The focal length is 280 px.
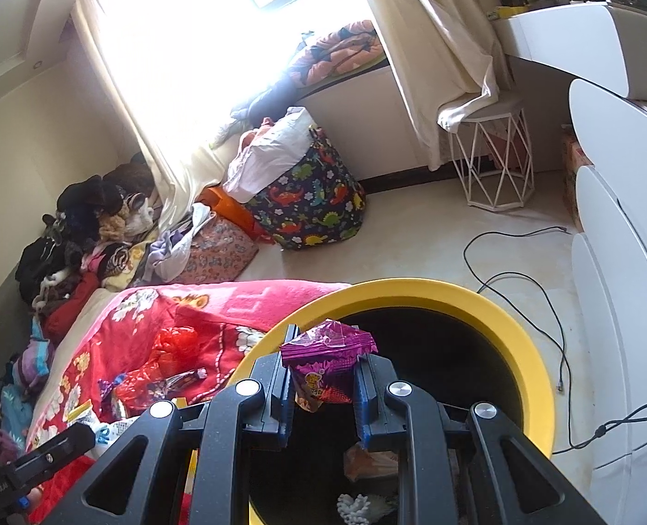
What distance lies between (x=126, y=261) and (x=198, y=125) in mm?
1027

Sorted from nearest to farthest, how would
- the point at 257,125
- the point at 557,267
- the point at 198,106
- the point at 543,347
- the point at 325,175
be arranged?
the point at 543,347, the point at 557,267, the point at 325,175, the point at 257,125, the point at 198,106

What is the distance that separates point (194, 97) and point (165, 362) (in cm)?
196.0

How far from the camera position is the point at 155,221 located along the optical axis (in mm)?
1648

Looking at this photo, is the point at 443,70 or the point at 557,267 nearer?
the point at 557,267

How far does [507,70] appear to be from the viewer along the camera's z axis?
728mm

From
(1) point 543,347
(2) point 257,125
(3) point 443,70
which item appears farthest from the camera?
(2) point 257,125

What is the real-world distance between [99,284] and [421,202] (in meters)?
1.953

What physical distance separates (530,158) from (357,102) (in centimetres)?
82.9

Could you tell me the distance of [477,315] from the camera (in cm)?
20.0

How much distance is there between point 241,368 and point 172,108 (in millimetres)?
1927

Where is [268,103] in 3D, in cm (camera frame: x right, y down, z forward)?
(-28.6, -82.6, 128.2)

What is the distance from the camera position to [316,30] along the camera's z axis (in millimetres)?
1137

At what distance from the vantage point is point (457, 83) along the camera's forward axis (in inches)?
34.08

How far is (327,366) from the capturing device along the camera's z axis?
8.7 cm

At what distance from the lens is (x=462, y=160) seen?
43.76 inches

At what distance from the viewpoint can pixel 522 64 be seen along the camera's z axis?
0.702 meters

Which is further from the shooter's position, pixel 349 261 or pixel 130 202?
pixel 130 202

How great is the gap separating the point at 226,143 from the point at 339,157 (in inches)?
32.31

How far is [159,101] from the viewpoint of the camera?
56.27 inches

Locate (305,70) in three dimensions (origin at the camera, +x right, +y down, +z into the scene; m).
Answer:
(-0.090, -0.962, 1.180)

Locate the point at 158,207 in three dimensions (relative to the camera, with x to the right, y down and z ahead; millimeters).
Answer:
(-1128, -378, 1675)

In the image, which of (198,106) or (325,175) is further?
(198,106)
